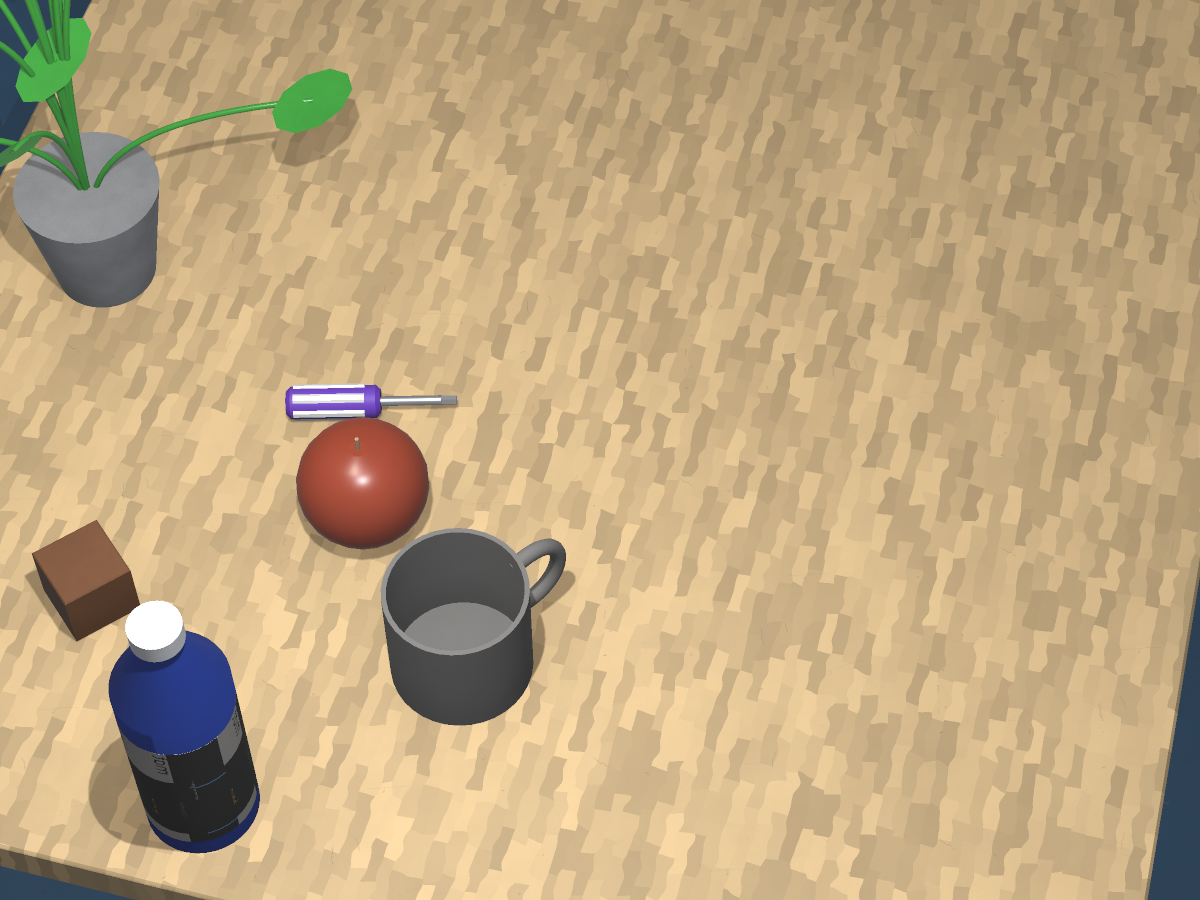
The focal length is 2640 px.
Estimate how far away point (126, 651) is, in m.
1.42
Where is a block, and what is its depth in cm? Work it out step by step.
Pixel: (86, 580)
Edges: (64, 537), (110, 623)
Span in pixels = √((110 − 64)² + (623 − 537)²) = 98 px
Actual span ≈ 6.0 cm
Depth = focal length × actual span ÷ span in pixels = 2640 × 6.0 ÷ 98 = 161.6 cm
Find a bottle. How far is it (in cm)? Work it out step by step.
Pixel: (183, 732)
Edges: (123, 741), (240, 711)
Span in pixels = √((240 − 123)² + (741 − 711)²) = 121 px
Actual span ≈ 6.5 cm
Depth = focal length × actual span ÷ span in pixels = 2640 × 6.5 ÷ 121 = 141.8 cm
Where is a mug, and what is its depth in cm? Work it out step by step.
Pixel: (463, 612)
Edges: (454, 724), (478, 531)
Span in pixels = √((478 − 454)² + (724 − 531)²) = 194 px
Actual span ≈ 11.7 cm
Depth = focal length × actual span ÷ span in pixels = 2640 × 11.7 ÷ 194 = 159.2 cm
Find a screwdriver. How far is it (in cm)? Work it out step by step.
Pixel: (348, 401)
Edges: (285, 402), (456, 399)
Span in pixels = √((456 − 285)² + (402 − 399)²) = 171 px
Actual span ≈ 10.9 cm
Depth = focal length × actual span ÷ span in pixels = 2640 × 10.9 ÷ 171 = 168.3 cm
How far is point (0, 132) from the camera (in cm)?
269.3
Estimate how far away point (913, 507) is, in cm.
166.8
